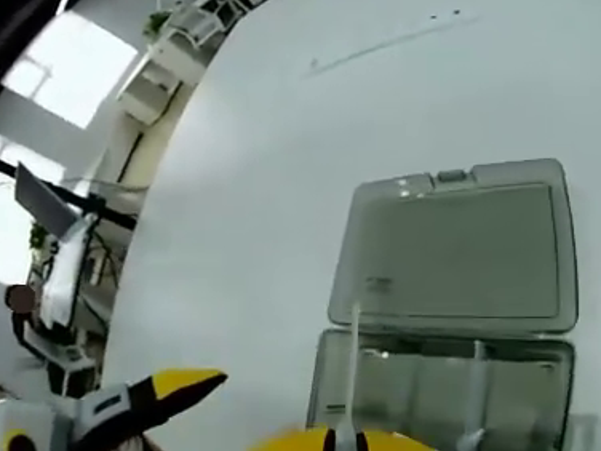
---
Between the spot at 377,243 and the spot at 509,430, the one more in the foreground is the spot at 509,430.
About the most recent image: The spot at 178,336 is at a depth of 428 mm.
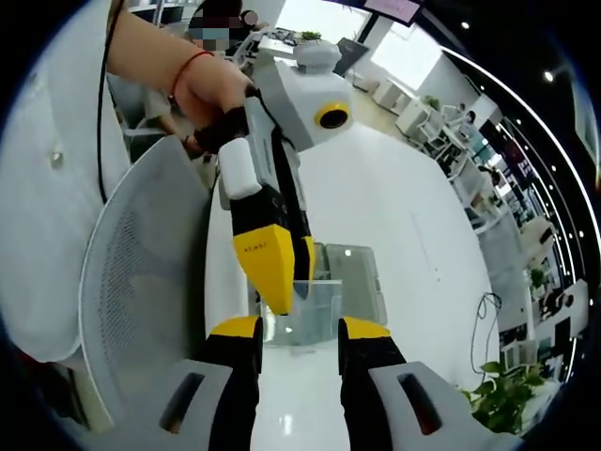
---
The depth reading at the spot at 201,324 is 264 mm.
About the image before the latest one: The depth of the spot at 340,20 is 522 mm.
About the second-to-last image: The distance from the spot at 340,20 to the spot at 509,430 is 623 mm.
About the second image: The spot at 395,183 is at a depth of 629 mm.
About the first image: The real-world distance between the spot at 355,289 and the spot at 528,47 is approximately 302 mm.
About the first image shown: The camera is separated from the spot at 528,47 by 253 mm.
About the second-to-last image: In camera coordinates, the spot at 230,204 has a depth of 462 mm.
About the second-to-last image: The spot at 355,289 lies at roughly 236 mm from the camera.
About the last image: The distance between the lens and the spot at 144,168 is 184 mm.
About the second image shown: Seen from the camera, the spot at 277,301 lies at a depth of 108 mm.
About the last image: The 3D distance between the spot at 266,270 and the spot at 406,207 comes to 606 mm.
